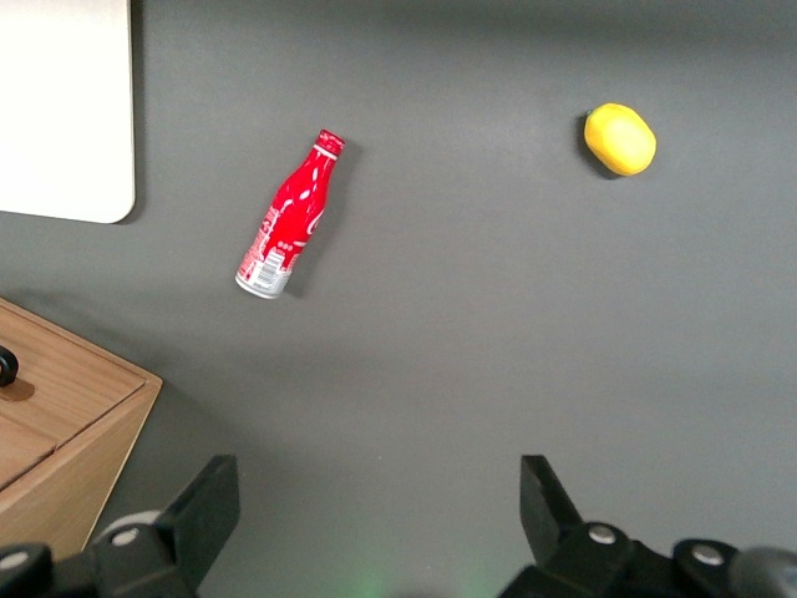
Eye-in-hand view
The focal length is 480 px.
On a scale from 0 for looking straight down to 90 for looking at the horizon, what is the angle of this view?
14 deg
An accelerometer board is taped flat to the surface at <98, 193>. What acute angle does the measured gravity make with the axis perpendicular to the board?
1 deg
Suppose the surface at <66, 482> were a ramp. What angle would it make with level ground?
86 deg
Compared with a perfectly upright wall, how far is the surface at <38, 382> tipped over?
7 deg
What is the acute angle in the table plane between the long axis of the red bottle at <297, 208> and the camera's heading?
26 deg
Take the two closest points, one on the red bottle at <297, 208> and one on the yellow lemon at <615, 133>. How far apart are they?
0.25 m
